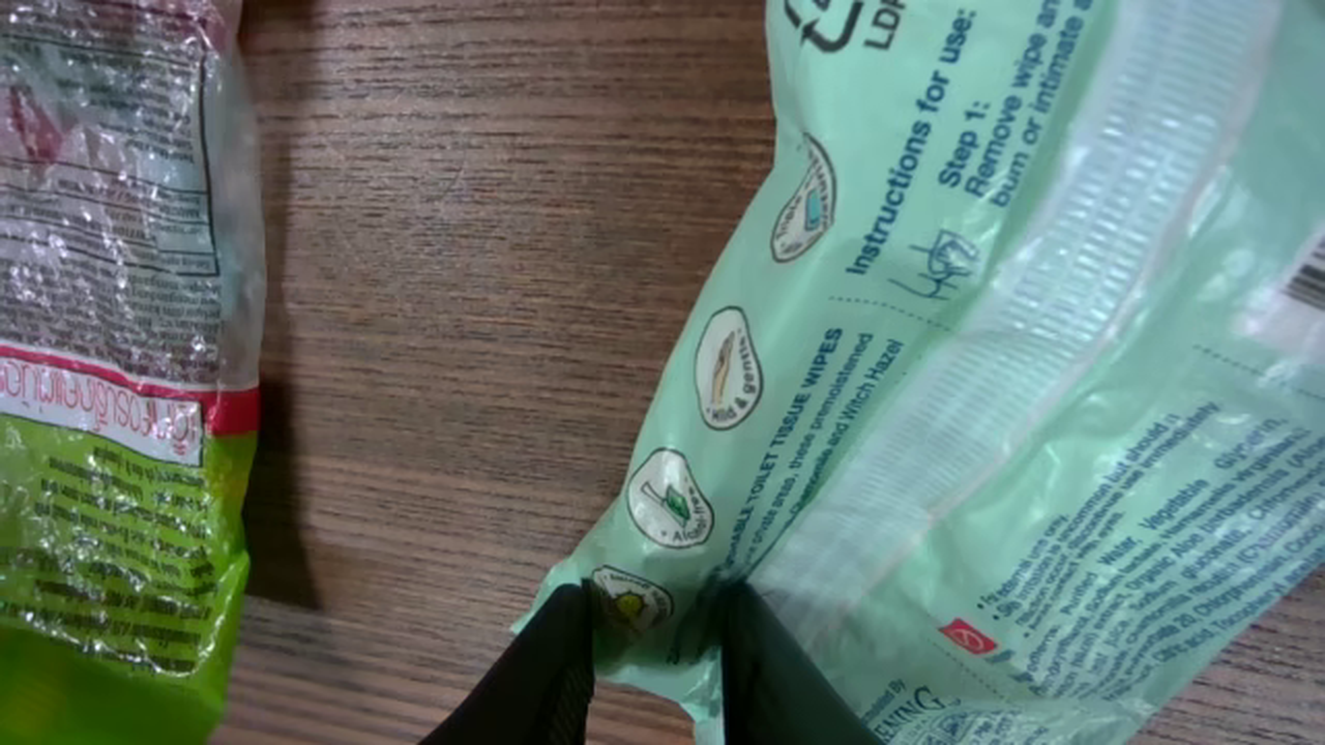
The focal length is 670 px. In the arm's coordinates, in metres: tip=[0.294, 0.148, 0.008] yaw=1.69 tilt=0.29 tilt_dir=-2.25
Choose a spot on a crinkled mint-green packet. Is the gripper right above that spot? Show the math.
Crinkled mint-green packet: at (982, 437)
Going straight down, the gripper lands at: (654, 616)
Error right in the image ~ 0.041 m
Error up in the image ~ 0.029 m
Image right, in the arm's axes = (cos(yaw), sin(yaw)) = (cos(1.69), sin(1.69)) = (-0.119, 0.993)
Image up, in the arm's axes = (-sin(yaw), cos(yaw)) = (-0.993, -0.119)
Move = error right * image right + error up * image up = 0.041 * (-0.119, 0.993) + 0.029 * (-0.993, -0.119) = (-0.034, 0.037) m
Goal = tip + move = (0.294, 0.148) + (-0.034, 0.037) = (0.260, 0.185) m
Distance to move = sqrt((-0.034)**2 + 0.037**2) = 0.050 m
Lined up (within 0.02 m)? 0.050 >= 0.02, so no
